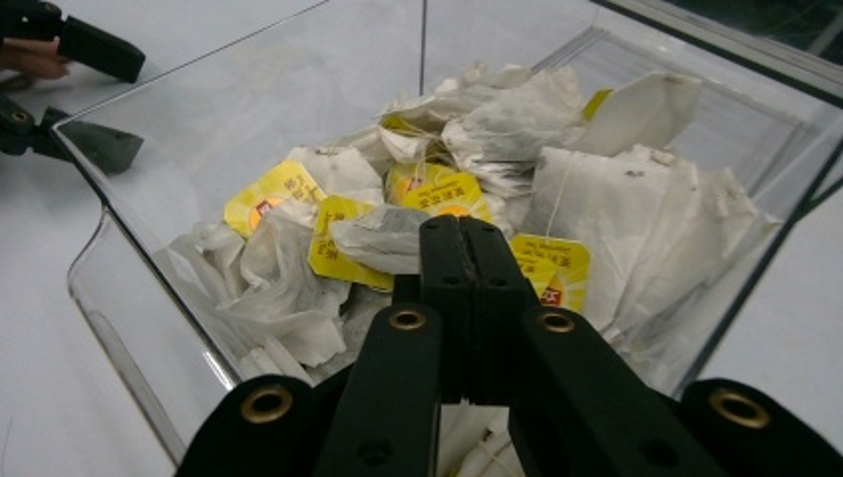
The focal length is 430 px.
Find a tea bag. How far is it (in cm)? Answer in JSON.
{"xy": [599, 193], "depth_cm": 13.5}
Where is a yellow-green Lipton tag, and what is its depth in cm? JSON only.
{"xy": [333, 265], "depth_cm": 12.4}
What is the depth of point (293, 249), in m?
0.132
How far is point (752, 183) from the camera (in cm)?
23.7
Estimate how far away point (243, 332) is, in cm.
10.8
